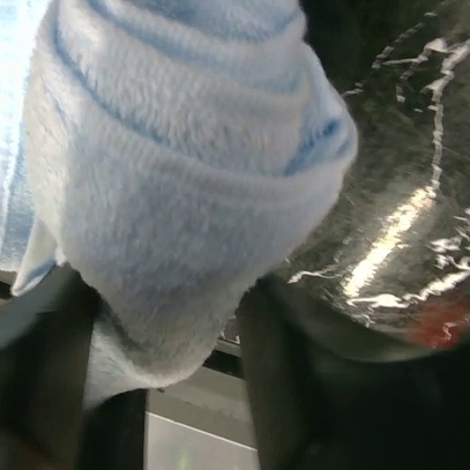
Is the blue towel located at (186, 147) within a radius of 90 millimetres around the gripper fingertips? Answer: Yes
